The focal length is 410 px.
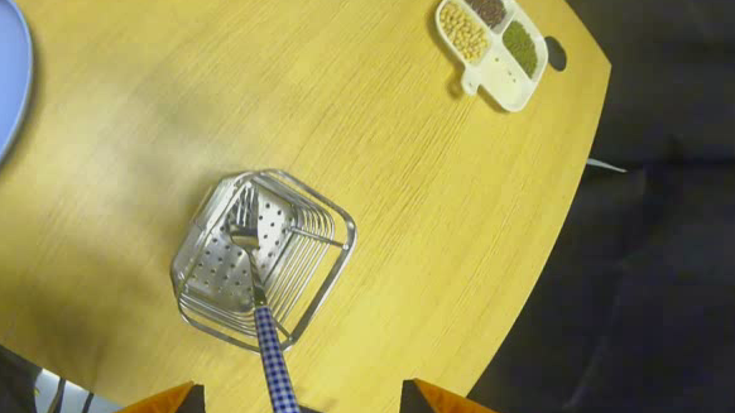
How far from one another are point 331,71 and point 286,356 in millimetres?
285

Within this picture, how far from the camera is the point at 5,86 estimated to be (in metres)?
0.196

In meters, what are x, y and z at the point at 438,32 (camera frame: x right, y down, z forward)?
(0.077, -0.200, 0.379)

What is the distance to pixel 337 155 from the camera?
0.345m

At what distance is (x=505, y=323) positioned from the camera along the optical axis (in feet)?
1.543

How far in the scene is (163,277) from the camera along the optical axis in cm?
27.5

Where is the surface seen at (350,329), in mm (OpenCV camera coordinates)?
(-13, 127, 360)

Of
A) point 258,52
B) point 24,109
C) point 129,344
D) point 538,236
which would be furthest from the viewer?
point 538,236

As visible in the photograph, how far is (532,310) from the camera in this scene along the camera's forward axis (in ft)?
2.314

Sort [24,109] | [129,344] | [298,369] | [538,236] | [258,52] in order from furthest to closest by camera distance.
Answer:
[538,236], [298,369], [258,52], [129,344], [24,109]

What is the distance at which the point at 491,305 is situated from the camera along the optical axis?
45.3cm

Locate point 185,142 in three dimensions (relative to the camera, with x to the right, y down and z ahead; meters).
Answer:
(-0.132, -0.056, 0.280)

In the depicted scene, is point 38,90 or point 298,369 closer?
point 38,90

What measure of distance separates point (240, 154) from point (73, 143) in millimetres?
128

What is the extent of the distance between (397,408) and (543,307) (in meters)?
0.415

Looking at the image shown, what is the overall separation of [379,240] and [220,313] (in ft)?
0.512

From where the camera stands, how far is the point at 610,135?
0.697 metres

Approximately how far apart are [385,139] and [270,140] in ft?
0.351

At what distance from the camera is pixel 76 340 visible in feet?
0.782

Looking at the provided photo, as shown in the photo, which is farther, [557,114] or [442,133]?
[557,114]

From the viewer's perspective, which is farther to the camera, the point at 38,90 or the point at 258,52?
the point at 258,52

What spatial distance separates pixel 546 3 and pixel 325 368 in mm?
611

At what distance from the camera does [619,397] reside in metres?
0.527
